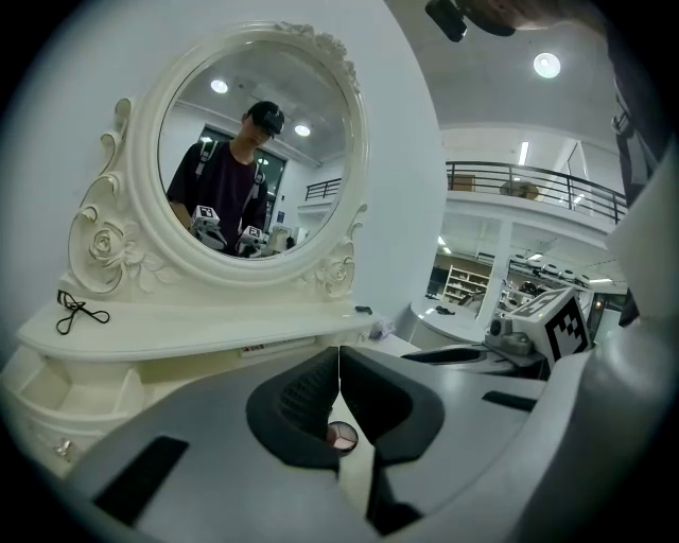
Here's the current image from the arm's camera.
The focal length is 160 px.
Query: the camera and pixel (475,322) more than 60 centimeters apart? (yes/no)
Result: yes
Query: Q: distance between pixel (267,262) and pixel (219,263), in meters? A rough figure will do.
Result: 0.10 meters
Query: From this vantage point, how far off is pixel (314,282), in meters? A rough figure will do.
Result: 0.43 meters
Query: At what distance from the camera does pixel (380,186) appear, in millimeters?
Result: 534 millimeters
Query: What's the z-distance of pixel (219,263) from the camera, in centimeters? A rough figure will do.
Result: 25 centimeters
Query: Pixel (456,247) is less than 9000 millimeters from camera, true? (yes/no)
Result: yes
